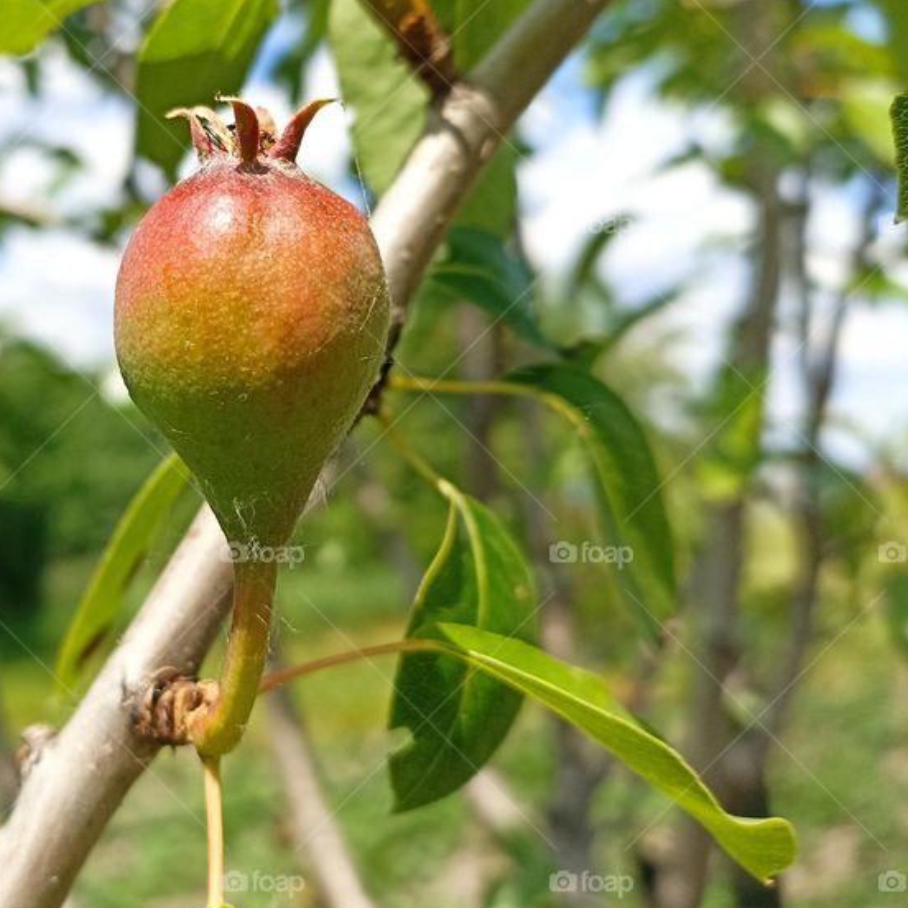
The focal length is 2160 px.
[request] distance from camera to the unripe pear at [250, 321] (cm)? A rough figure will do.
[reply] That's 18 cm.
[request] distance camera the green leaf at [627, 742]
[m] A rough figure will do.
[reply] Close to 0.21 m.
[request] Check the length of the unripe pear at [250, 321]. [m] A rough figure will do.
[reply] I make the unripe pear at [250, 321] about 0.04 m.
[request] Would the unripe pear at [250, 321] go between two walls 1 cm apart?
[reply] No.
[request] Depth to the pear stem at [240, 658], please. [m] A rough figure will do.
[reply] 0.19 m or so.
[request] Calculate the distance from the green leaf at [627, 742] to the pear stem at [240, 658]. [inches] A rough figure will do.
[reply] That's roughly 2 in.
